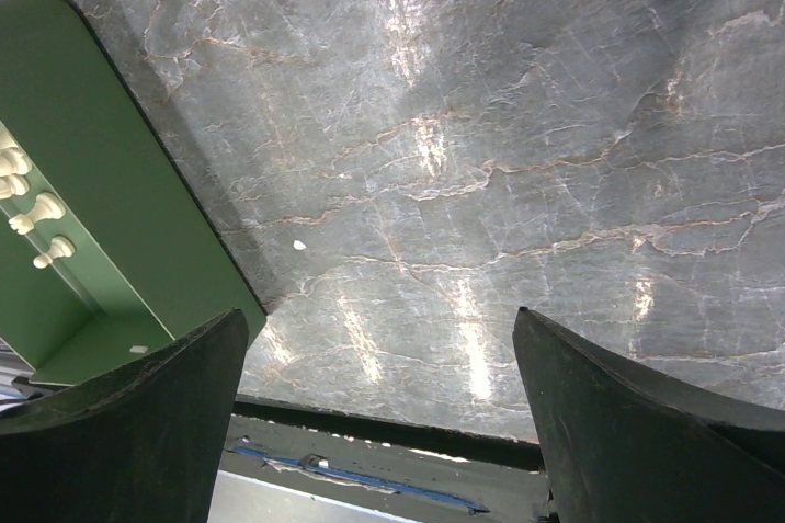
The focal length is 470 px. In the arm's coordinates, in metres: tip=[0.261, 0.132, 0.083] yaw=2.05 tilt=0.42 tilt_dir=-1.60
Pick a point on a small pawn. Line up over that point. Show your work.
Small pawn: pixel (63, 249)
Going straight down, the gripper lands at: (441, 203)
Error right in the picture ≈ -0.259 m
Error up in the picture ≈ -0.085 m
Picture right, in the arm's axes = (cos(yaw), sin(yaw)) = (cos(2.05), sin(2.05)) = (-0.461, 0.887)
Picture up, in the arm's axes = (-sin(yaw), cos(yaw)) = (-0.887, -0.461)
Move = error right * picture right + error up * picture up = -0.259 * (-0.461, 0.887) + (-0.085) * (-0.887, -0.461) = (0.195, -0.191) m
Goal = tip + move = (0.261, 0.132) + (0.195, -0.191) = (0.456, -0.059) m
Length of the move = sqrt(0.195^2 + (-0.191)^2) = 0.273 m
Lined up before the move (within 0.02 m)? 0.273 >= 0.02, so no
